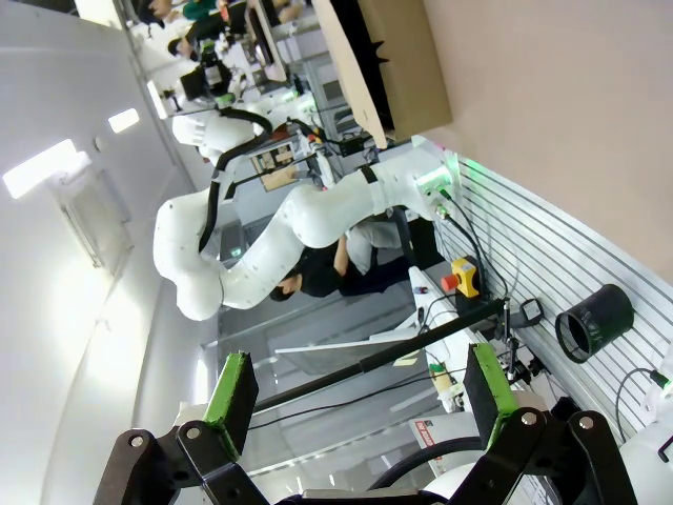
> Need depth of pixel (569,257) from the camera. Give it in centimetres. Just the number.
55.4
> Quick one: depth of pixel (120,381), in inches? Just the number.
96.3
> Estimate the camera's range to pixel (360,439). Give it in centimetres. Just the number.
295.4
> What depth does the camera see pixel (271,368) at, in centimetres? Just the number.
415.0
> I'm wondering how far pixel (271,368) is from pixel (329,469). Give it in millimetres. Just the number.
1588
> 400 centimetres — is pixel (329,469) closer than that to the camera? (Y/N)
Y
